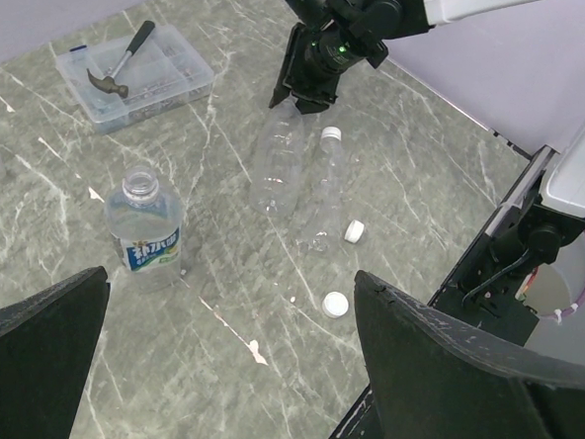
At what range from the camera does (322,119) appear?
2.375ft

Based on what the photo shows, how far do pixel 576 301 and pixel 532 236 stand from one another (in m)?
0.176

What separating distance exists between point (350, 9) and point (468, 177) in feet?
1.257

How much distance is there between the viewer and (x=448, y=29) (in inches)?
31.98

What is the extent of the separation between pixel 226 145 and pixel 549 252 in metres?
0.453

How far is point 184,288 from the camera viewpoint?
0.513 metres

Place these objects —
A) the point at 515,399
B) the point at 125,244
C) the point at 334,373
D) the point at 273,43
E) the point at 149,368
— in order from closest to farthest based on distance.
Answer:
1. the point at 515,399
2. the point at 125,244
3. the point at 149,368
4. the point at 334,373
5. the point at 273,43

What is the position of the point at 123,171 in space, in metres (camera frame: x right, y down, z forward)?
(-0.237, -0.067, 0.574)

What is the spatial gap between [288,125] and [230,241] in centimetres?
21.5

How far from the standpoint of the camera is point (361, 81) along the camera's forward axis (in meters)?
0.800

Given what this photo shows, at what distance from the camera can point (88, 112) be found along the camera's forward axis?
566mm

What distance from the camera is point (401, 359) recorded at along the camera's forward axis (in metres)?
0.107

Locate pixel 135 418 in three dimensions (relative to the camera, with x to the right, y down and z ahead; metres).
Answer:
(-0.165, 0.209, 0.427)

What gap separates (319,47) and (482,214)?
1.235 feet

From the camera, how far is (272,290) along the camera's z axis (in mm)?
543

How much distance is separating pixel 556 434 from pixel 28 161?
632 millimetres

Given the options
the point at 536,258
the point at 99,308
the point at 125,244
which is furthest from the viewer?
the point at 536,258

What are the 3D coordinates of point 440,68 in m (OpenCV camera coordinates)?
(0.283, -0.292, 0.865)

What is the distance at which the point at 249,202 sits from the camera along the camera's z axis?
603mm

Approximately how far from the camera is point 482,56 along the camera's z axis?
806 millimetres

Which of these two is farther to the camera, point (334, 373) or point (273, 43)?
point (273, 43)

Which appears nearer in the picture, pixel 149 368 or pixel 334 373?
pixel 149 368

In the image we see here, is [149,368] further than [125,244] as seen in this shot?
Yes
